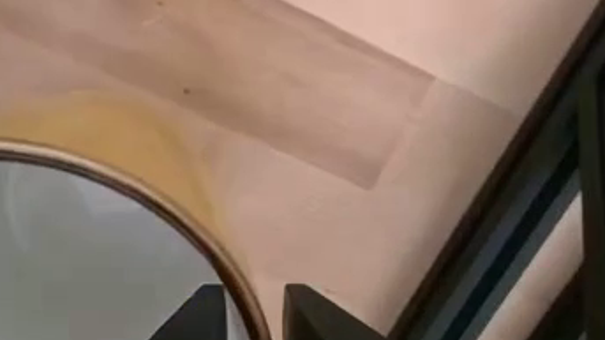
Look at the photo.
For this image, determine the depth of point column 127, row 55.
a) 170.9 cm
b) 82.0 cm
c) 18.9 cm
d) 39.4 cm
c
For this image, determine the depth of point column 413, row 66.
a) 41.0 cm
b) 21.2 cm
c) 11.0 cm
b
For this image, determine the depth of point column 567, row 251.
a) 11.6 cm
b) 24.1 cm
b
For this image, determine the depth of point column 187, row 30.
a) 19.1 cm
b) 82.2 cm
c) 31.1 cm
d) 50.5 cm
a
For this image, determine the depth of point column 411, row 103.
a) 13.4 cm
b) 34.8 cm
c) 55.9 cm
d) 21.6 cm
d
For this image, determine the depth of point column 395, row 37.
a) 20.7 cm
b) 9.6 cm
a
